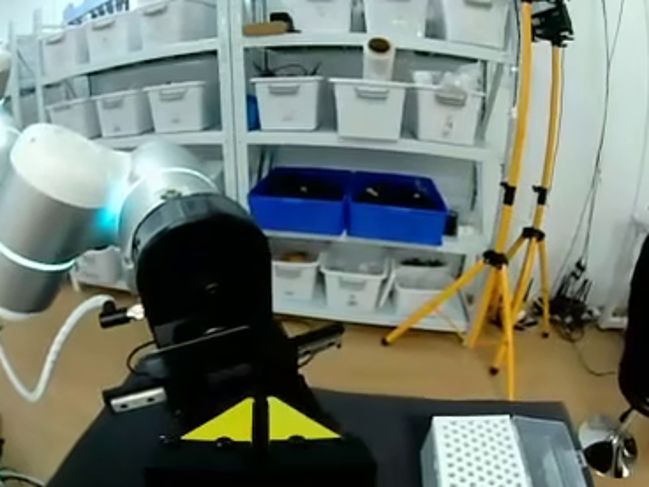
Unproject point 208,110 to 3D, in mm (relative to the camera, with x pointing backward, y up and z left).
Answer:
(-1619, 637, 524)

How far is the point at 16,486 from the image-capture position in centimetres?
77.8

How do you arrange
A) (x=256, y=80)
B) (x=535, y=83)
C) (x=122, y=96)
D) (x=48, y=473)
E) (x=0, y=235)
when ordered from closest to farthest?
(x=0, y=235)
(x=48, y=473)
(x=256, y=80)
(x=122, y=96)
(x=535, y=83)

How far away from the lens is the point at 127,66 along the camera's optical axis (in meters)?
1.86

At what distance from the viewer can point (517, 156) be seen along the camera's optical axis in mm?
1285

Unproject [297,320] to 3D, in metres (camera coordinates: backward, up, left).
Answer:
(-1.909, -0.398, 0.139)

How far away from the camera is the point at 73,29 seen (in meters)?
1.35

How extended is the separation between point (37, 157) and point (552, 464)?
24.22 inches

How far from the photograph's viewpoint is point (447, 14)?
121.6cm

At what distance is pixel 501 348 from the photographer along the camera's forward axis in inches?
63.85

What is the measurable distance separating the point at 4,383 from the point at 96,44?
176.6 cm

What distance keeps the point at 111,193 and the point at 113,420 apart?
32.7cm

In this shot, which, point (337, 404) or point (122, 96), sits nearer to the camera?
point (337, 404)

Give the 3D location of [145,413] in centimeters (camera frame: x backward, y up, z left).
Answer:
(-42.1, -23.0, 23.5)

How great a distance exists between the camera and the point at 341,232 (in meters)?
1.59

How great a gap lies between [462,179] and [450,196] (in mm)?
125

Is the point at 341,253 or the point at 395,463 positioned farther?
the point at 341,253

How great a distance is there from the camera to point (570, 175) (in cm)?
182.5

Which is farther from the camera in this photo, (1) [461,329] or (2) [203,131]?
(1) [461,329]

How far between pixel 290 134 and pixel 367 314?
916 mm

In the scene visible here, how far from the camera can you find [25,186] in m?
0.20

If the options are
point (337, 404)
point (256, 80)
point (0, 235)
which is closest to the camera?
point (0, 235)

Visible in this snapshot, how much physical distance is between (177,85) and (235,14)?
411mm
